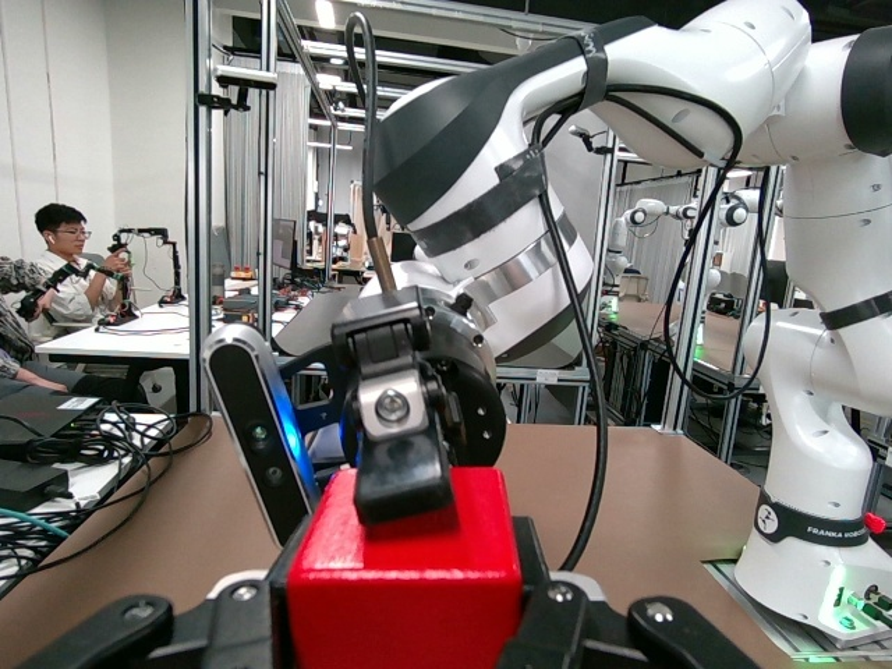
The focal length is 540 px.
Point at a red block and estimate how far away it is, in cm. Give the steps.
Pixel: (420, 591)
Opposite edges: (291, 567), (519, 567)
Size in the image = 519 − 291 = 228 px
Actual size ≈ 5.0 cm
Distance from the camera = focal length × actual size ÷ size in the image = 540 × 5.0 ÷ 228 = 11.8 cm
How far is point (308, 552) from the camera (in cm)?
12.4
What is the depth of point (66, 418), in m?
1.041
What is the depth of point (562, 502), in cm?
97.6
